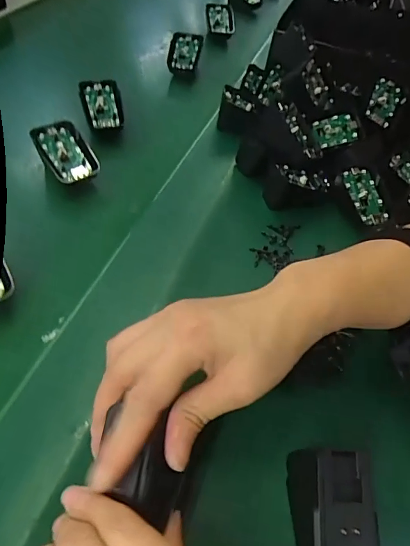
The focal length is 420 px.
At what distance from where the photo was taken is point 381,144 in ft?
1.46

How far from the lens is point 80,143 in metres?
0.40

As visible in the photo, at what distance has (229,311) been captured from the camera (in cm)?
22.7

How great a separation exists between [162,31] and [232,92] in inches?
30.47

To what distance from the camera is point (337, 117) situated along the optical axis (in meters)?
0.44

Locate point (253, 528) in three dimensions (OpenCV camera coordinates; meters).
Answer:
(0.029, 0.150, 0.245)

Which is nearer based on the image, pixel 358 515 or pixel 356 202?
pixel 358 515

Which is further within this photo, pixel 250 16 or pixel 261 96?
pixel 250 16

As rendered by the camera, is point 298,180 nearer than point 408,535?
No

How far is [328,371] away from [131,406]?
160mm

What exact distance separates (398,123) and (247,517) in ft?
1.40

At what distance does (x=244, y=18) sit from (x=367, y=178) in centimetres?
48.5

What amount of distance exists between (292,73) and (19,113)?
0.74 meters

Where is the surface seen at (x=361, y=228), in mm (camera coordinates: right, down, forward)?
(146, -42, 391)

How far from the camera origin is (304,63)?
43.7 cm

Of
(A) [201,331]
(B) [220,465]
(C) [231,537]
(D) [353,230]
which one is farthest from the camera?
(D) [353,230]

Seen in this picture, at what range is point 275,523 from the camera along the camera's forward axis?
9.73 inches

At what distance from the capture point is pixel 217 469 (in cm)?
26.7

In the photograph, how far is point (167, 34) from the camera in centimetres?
110.4

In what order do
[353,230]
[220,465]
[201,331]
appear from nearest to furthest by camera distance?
1. [201,331]
2. [220,465]
3. [353,230]

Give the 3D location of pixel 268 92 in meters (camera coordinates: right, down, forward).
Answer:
(0.071, -0.202, 0.469)

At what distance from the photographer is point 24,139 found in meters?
1.04

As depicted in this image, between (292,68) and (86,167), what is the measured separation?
25.0 cm
